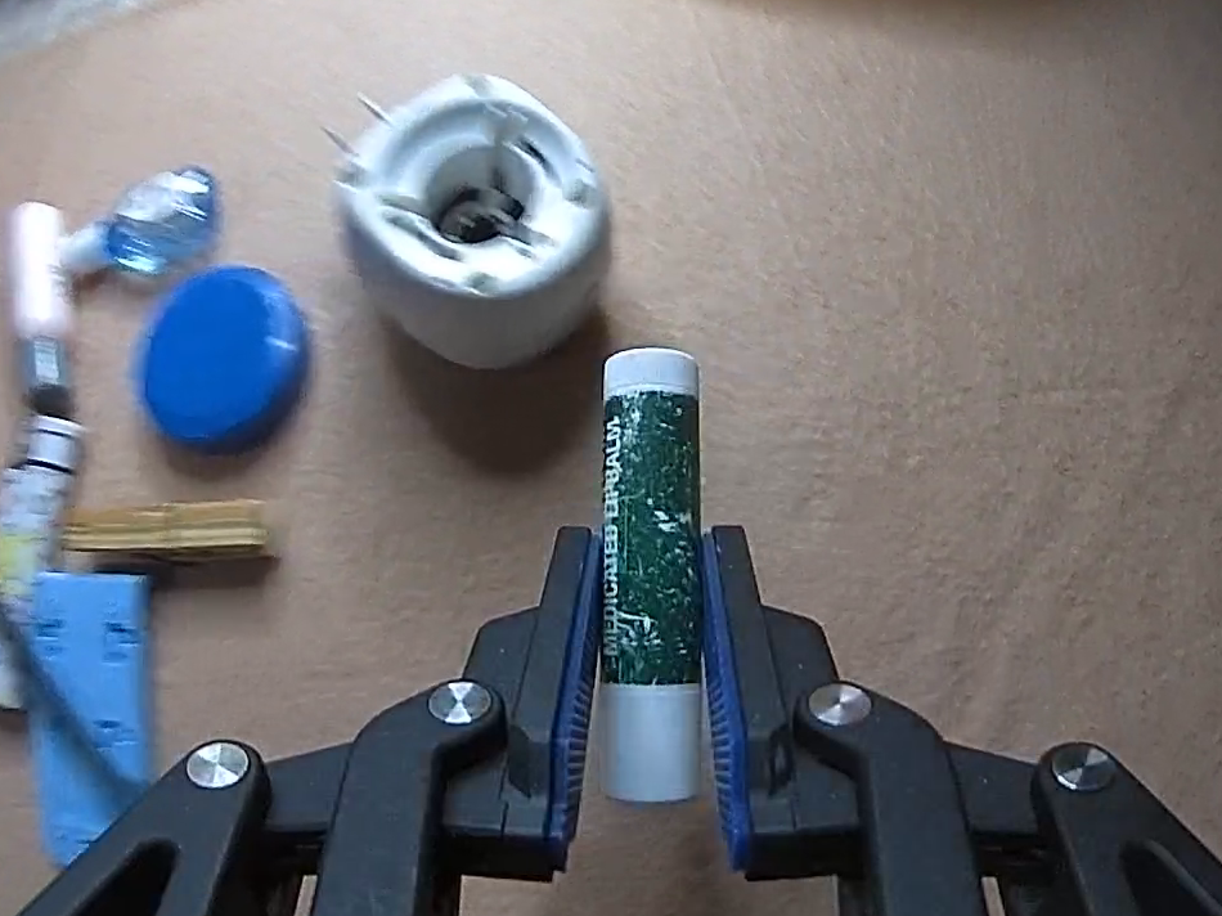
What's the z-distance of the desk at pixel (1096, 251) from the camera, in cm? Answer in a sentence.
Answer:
The distance between the lens and the desk at pixel (1096, 251) is 21.2 centimeters.
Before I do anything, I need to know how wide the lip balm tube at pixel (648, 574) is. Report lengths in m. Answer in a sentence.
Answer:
To fit around the lip balm tube at pixel (648, 574), the fingers should spread 0.014 meters.
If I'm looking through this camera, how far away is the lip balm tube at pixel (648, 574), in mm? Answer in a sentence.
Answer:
The lip balm tube at pixel (648, 574) has a depth from the camera of 111 millimeters.
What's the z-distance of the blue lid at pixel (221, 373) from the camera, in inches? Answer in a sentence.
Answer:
From where the picture was taken, the blue lid at pixel (221, 373) is about 7.1 inches away.
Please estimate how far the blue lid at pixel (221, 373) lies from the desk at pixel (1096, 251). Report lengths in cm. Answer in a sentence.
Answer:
The Euclidean distance from the blue lid at pixel (221, 373) to the desk at pixel (1096, 251) measures 24.7 centimeters.
